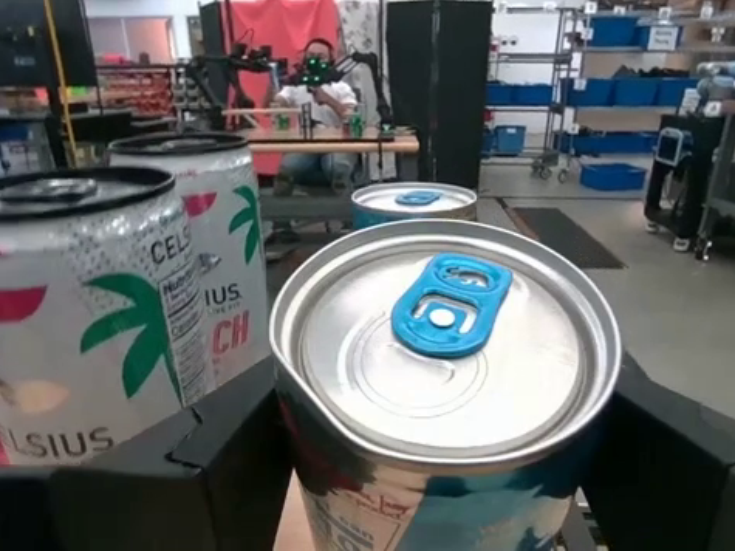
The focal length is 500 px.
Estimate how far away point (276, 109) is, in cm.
264.5
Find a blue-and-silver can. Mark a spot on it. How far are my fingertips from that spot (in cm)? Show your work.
Where the fingertips would meet: pixel (434, 360), depth ~ 10.9 cm
Blue-and-silver can: pixel (409, 200), depth ~ 20.3 cm
Forward = object depth - fingertip depth = 20.3 - 10.9 = 9.4 cm
Right of the fingertips ~ -0.1 cm
Down from the fingertips ~ -4.9 cm
Total distance = sqrt(forward**2 + right**2 + down**2) = sqrt(9.4**2 + (-0.1)**2 + (-4.9)**2) = 10.6 cm
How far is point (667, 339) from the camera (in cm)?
233.1
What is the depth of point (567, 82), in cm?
491.6
